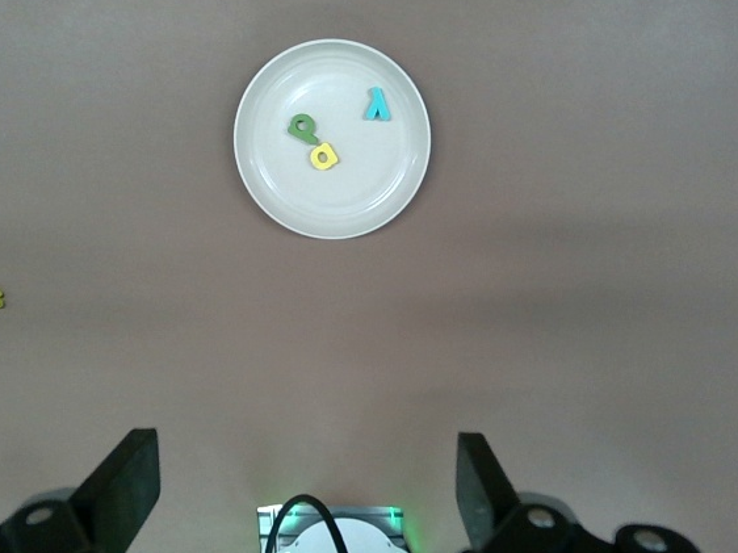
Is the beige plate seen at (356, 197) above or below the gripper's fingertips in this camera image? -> The beige plate seen at (356, 197) appears above the gripper's fingertips in the camera image.
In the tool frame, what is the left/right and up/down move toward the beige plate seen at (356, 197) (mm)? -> 26 mm right and 80 mm up, then it's aligned.
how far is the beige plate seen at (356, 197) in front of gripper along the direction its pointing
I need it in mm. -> 397 mm or so.
